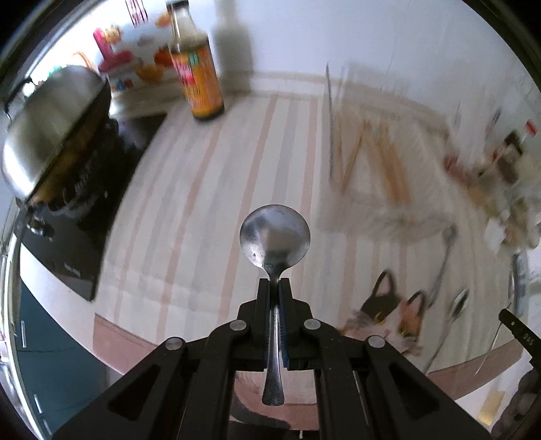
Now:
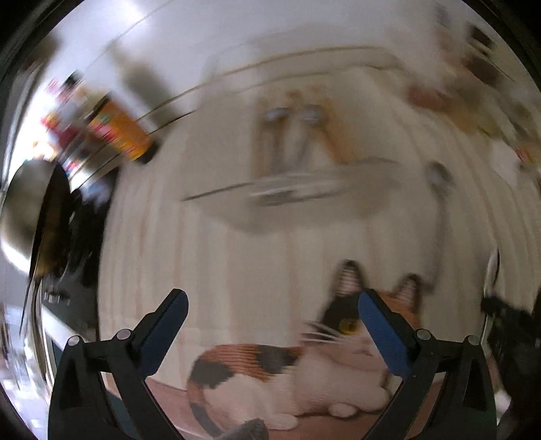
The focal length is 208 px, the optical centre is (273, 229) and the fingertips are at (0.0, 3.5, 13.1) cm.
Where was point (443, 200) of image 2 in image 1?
[448, 248]
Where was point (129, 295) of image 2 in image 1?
[159, 252]
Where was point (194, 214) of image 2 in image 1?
[265, 192]
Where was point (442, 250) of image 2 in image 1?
[441, 281]
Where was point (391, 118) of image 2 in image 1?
[431, 176]
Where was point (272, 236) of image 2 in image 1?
[338, 236]
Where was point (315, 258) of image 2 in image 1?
[365, 262]
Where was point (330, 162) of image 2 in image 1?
[387, 195]
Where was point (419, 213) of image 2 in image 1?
[433, 252]
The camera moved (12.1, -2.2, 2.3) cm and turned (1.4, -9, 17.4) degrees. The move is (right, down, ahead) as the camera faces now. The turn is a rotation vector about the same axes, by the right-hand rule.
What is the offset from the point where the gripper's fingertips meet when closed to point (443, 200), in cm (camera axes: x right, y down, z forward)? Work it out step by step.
Same point in image 1: (448, 248)
Lens distortion: too large to triangulate
Estimated depth ≈ 17.0 cm
Right of the camera ≈ 18.6 cm
Down from the camera ≈ -3.3 cm
From the fingertips = (right, down, depth) - fingertips = (18.6, -3.3, 17.0) - (0.0, 3.5, 13.1) = (18.6, -6.8, 3.9) cm
Between the fingers? no
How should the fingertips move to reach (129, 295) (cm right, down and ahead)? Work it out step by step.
Same point in image 1: (159, 252)
Lens distortion: too large to triangulate
Estimated depth ≈ 24.8 cm
Right of the camera ≈ -21.9 cm
Down from the camera ≈ 9.9 cm
From the fingertips = (right, down, depth) - fingertips = (-21.9, 9.9, 24.8) - (0.0, 3.5, 13.1) = (-21.9, 6.4, 11.7) cm
Between the fingers? no
